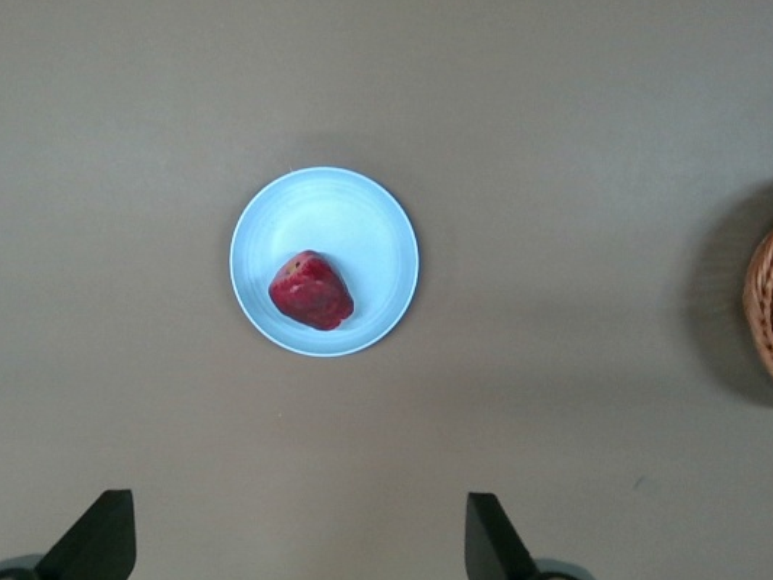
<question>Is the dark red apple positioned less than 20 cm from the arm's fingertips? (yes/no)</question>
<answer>No.</answer>
